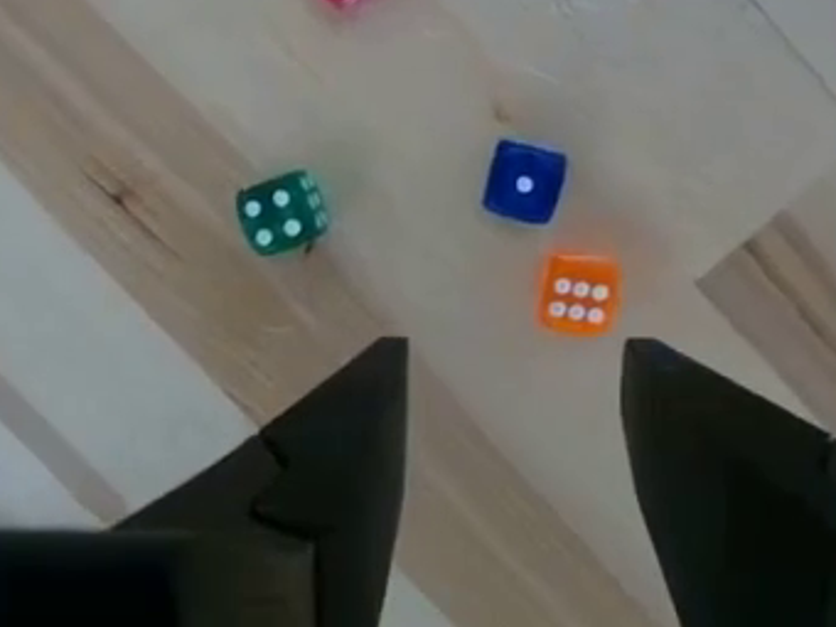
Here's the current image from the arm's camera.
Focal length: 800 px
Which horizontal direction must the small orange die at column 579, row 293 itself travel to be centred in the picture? left
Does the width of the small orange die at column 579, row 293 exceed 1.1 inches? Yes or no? no
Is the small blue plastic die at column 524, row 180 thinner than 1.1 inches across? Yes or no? yes
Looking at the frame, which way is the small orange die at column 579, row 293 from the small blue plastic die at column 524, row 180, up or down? down
